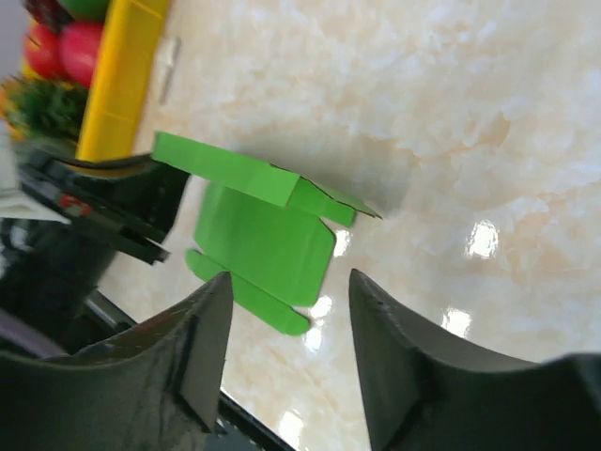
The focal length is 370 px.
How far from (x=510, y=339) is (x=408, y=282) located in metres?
0.068

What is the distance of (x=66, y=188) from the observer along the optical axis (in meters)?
0.221

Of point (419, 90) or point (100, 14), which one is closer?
point (419, 90)

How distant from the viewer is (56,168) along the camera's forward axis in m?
0.227

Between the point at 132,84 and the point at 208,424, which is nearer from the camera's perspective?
the point at 208,424

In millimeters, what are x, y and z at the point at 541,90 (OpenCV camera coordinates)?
(140, -80, 211)

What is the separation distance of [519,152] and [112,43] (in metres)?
0.400

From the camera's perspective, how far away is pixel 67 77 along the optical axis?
0.494 meters

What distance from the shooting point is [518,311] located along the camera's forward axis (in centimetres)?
21.4

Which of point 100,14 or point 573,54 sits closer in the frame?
point 573,54

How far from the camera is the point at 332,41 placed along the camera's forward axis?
0.295 metres

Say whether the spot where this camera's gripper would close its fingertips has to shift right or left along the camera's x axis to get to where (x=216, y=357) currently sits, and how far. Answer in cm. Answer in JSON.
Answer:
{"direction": "left", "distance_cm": 2.2}

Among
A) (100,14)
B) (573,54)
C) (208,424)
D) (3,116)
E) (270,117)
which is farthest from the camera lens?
(3,116)

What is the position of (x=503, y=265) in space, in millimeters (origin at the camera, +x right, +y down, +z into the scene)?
(122, 22, 220)

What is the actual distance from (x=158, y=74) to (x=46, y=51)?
0.186 m

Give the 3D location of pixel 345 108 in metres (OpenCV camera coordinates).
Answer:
(0.035, -0.094, 0.287)

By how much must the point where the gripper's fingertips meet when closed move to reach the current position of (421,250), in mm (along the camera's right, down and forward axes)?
(85, -5, 100)

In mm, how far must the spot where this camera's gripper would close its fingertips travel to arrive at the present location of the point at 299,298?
161

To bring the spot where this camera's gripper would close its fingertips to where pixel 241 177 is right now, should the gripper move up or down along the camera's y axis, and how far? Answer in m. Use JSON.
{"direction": "up", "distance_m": 0.053}

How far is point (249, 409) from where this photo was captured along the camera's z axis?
0.335 metres

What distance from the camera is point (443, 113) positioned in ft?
0.798

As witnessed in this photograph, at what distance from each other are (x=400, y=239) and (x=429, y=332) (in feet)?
0.577

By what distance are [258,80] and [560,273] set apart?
0.282 metres

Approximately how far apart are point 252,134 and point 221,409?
26.5cm

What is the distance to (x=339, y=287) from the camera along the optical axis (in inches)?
11.21

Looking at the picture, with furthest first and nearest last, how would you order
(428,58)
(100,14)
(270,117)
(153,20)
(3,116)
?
(3,116) → (153,20) → (100,14) → (270,117) → (428,58)

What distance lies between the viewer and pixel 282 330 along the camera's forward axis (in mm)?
313
